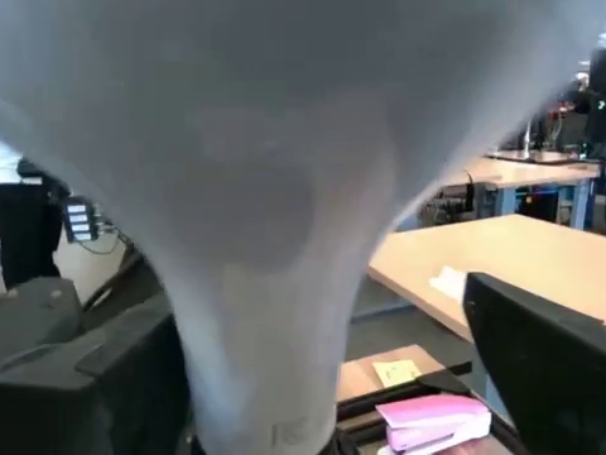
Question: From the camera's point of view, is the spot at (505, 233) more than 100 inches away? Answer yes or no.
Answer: no

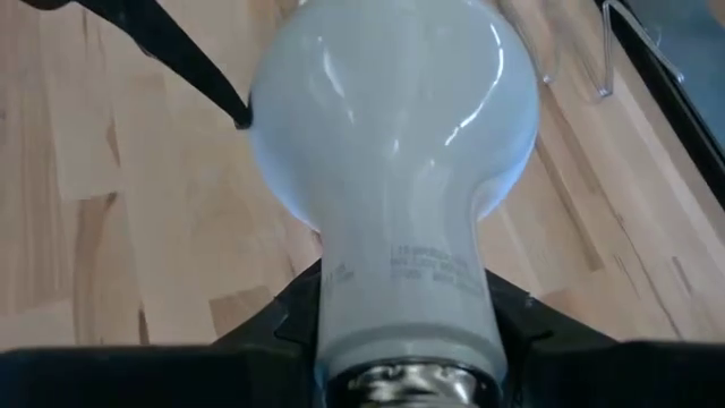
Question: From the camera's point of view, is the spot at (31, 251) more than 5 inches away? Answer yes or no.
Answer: yes

